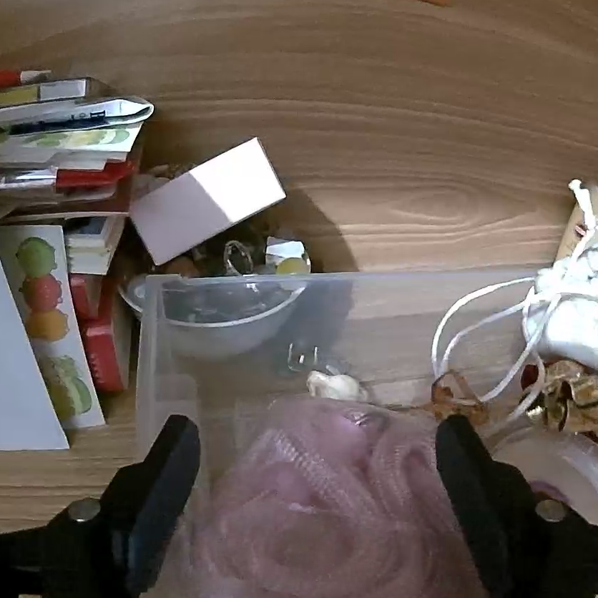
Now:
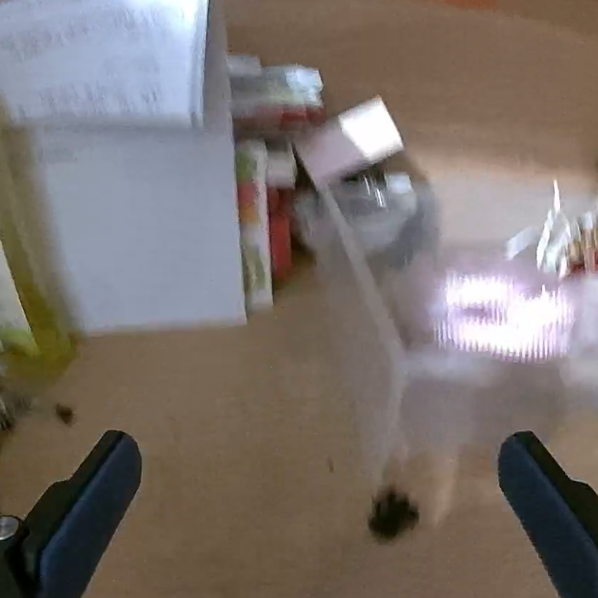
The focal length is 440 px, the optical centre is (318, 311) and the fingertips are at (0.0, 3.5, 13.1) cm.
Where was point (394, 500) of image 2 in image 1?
out of view
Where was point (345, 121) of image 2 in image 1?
[202, 175]
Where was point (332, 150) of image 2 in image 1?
[180, 216]
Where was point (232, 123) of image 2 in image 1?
out of view
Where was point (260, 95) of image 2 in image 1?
[57, 153]
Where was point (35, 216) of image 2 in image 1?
out of view
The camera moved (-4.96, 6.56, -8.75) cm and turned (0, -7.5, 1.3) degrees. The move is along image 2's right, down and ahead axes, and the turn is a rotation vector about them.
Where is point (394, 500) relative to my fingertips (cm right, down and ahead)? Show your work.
In image 1: out of view, so can't triangulate
Estimated depth ≈ 18.5 cm
Right of the camera ≈ 3.4 cm
Down from the camera ≈ 8.6 cm
From the fingertips = (right, down, depth) - fingertips = (3.4, 8.6, 18.5) - (0.0, 3.5, 13.1) = (3.4, 5.1, 5.4) cm
Is that point where the fingertips would close? no
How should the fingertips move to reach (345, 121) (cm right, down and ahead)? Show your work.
In image 1: (202, 175)
Lens distortion: too large to triangulate
Estimated depth ≈ 28.4 cm
Right of the camera ≈ 1.9 cm
Down from the camera ≈ -13.1 cm
From the fingertips = (right, down, depth) - fingertips = (1.9, -13.1, 28.4) - (0.0, 3.5, 13.1) = (1.9, -16.6, 15.3) cm
Is that point where the fingertips would close? no
